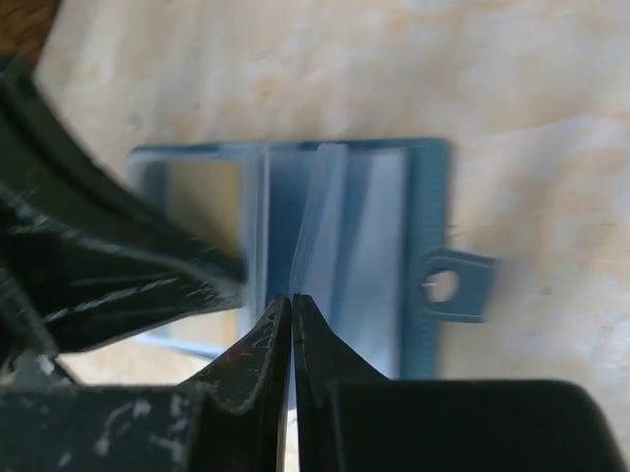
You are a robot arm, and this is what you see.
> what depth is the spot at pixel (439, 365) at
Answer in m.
0.163m
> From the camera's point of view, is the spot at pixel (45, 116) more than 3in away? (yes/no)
yes
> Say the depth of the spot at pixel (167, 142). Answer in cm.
22.0cm
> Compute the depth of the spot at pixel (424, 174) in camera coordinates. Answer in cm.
16.0cm
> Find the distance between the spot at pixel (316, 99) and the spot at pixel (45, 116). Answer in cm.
9.7cm
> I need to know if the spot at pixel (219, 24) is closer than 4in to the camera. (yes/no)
no
